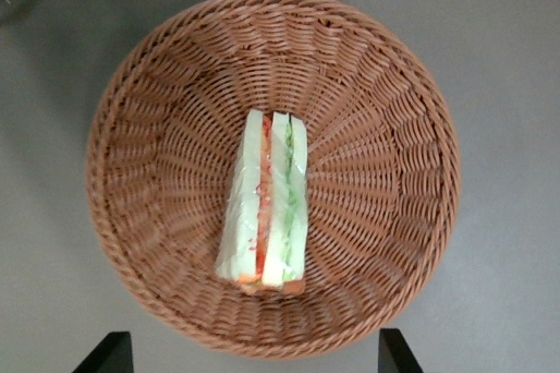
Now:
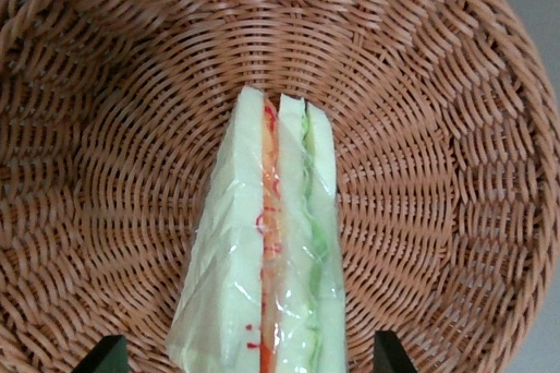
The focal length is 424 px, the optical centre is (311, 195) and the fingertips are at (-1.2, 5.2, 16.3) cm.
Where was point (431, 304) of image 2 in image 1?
[387, 243]
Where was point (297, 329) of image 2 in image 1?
[277, 242]
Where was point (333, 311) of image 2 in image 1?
[299, 234]
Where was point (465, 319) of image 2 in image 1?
[406, 249]
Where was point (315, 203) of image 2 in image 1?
[292, 178]
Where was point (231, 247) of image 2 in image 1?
[241, 202]
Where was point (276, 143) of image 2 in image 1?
[269, 143]
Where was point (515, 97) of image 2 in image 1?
[420, 103]
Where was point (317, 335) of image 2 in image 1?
[288, 246]
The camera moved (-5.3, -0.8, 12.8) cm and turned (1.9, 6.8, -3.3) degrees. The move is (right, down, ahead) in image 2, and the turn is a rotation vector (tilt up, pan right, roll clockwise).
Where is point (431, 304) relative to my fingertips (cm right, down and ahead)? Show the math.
Match in image 1: (387, 243)
Lens distortion: small
Without the rotation = (387, 243) rotated by (-1.9, -6.8, 3.3) degrees = (333, 259)
Parallax in x = 333 − 431 = -98 px
Pixels from centre = 333 − 311 = 22 px
Depth = (focal length × move right − pixels from centre × move ahead) / parallax = (424 × (-5.3) − 22 × 12.8) / (-98) = (-2247.2 − 281.6) / (-98) = -2528.8 / (-98) = 25.8 cm
Right of the camera = (x − centre x) × depth / focal length = (431 − 311) × 25.8 / 424 = 7.3 cm
Down from the camera = (y − centre y) × depth / focal length = (304 − 195) × 25.8 / 424 = 6.6 cm
Offset = (right, down, depth) − fingertips = (7.3, 6.6, 25.8) − (-1.2, 5.2, 16.3) = (8.5, 1.4, 9.5) cm
Between the fingers? no
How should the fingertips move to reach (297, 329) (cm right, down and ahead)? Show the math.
Match in image 1: (277, 242)
Lens distortion: small
Without the rotation = (277, 242) rotated by (-1.9, -6.8, 3.3) degrees = (222, 254)
Parallax in x = 222 − 297 = -75 px
Pixels from centre = 222 − 311 = -89 px
Depth = (focal length × move right − pixels from centre × move ahead) / parallax = (424 × (-5.3) − (-89) × 12.8) / (-75) = (-2247.2 − (-1139.2)) / (-75) = -1108 / (-75) = 14.8 cm
Right of the camera = (x − centre x) × depth / focal length = (297 − 311) × 14.8 / 424 = -0.5 cm
Down from the camera = (y − centre y) × depth / focal length = (329 − 195) × 14.8 / 424 = 4.7 cm
Offset = (right, down, depth) − fingertips = (-0.5, 4.7, 14.8) − (-1.2, 5.2, 16.3) = (0.7, -0.5, -1.5) cm
Between the fingers? yes
